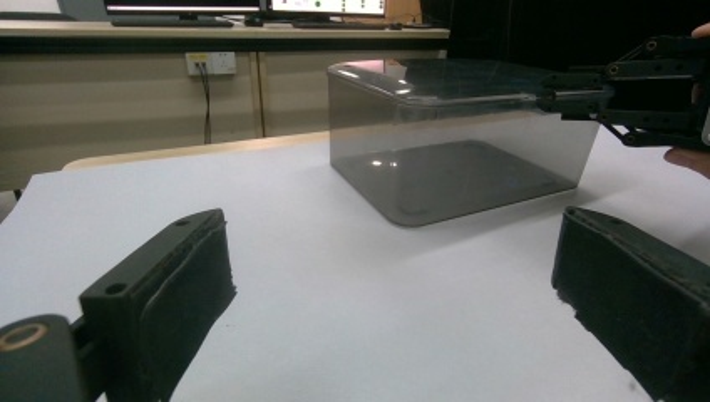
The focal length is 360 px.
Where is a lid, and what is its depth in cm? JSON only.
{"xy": [422, 81], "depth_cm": 30.7}
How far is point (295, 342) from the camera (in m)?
0.194
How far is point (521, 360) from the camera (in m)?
0.189
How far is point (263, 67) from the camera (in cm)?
145.1
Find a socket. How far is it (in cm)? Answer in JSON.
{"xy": [220, 62], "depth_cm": 133.0}
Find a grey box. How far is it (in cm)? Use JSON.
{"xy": [449, 149], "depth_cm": 27.3}
